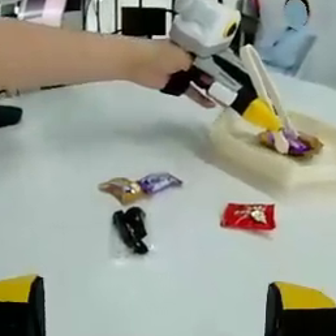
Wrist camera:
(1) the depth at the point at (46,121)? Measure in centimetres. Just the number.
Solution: 43.3
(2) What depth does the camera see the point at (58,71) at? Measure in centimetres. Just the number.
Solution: 30.1
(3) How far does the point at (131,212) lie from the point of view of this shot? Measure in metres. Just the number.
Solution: 0.217
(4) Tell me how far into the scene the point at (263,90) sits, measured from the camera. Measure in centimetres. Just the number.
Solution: 30.5
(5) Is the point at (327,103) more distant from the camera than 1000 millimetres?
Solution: no
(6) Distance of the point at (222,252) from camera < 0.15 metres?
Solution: no
